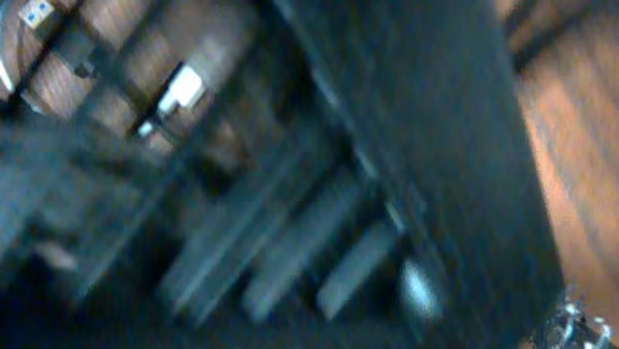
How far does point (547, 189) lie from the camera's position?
14.1cm

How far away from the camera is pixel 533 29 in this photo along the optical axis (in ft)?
0.488

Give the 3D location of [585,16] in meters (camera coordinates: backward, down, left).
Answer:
(-0.144, -0.049, -0.085)

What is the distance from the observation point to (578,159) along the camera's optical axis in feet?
0.459

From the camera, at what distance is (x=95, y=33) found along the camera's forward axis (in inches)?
8.06

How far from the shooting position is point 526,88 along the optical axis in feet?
0.484

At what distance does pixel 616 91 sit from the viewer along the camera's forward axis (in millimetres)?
139

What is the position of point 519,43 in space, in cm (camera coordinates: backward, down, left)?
(-15.0, -4.1, -6.6)

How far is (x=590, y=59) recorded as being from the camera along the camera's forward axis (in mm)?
142

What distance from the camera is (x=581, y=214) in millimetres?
138

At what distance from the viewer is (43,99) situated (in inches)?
8.26
